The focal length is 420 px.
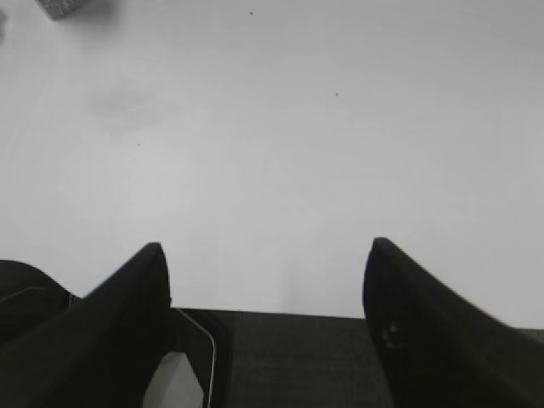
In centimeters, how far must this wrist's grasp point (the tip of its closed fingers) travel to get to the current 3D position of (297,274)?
17.3

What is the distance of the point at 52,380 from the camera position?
0.061 meters

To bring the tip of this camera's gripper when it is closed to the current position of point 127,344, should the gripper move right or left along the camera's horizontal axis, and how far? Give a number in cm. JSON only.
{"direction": "left", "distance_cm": 2.9}

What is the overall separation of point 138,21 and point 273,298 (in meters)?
0.223

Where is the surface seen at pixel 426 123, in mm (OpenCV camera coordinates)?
(112, -48, 307)

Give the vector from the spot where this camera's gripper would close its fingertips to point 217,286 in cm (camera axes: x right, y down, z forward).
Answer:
(-3.8, 4.2, 16.6)

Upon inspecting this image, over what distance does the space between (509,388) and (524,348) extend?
16 mm

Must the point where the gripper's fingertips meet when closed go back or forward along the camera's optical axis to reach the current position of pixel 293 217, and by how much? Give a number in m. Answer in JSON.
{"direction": "forward", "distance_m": 0.174}

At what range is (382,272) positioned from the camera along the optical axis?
0.105 meters

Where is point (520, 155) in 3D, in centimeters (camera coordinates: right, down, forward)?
(18.0, -2.4, 30.6)

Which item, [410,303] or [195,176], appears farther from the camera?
[195,176]

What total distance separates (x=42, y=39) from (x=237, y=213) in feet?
0.627

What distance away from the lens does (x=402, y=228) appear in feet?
0.972

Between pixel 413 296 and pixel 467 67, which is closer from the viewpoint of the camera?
pixel 413 296

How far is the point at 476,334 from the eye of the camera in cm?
7.4

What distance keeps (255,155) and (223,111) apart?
3.9cm

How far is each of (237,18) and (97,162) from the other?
147mm

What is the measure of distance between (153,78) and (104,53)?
40 mm

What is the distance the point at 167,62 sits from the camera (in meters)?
0.306

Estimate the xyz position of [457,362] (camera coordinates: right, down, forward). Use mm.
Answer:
(30, 29, 69)

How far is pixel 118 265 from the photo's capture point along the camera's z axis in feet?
0.943

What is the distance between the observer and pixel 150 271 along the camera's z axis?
10.1 cm

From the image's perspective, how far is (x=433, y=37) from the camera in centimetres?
31.6

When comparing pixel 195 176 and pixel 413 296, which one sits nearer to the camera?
pixel 413 296

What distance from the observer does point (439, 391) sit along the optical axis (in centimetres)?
7.6
